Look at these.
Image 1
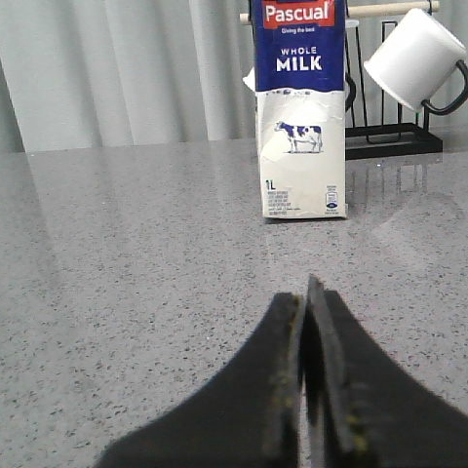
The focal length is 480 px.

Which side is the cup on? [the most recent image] right
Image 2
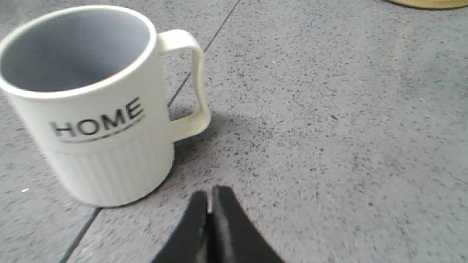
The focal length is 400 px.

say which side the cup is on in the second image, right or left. left
